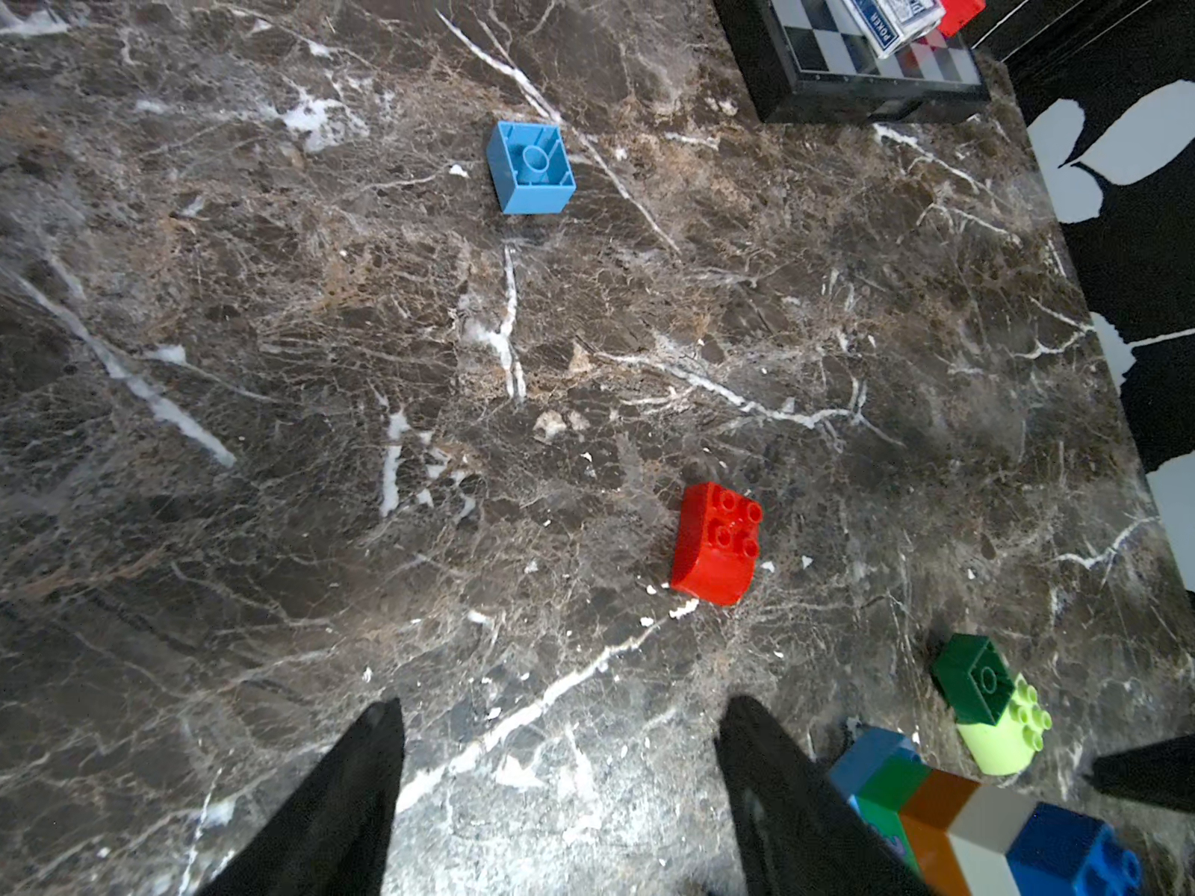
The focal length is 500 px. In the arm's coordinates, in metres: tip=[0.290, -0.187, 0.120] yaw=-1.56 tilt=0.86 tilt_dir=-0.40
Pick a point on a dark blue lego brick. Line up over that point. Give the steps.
Dark blue lego brick: pixel (1068, 856)
Going straight down, the gripper lands at: (435, 660)
Error right in the picture ≈ 0.198 m
Error up in the picture ≈ -0.058 m
Picture right, in the arm's axes = (cos(yaw), sin(yaw)) = (cos(-1.56), sin(-1.56)) = (0.011, -1.000)
Picture up, in the arm's axes = (-sin(yaw), cos(yaw)) = (1.000, 0.011)
Move = error right × picture right + error up × picture up = 0.198 × (0.011, -1.000) + (-0.058) × (1.000, 0.011) = (-0.056, -0.199) m
Target = tip + move = (0.290, -0.187) + (-0.056, -0.199) = (0.234, -0.386) m
Length of the move = √((-0.056)² + (-0.199)²) = 0.207 m
Lined up already (within 0.02 m)? 0.207 ≥ 0.02, so no
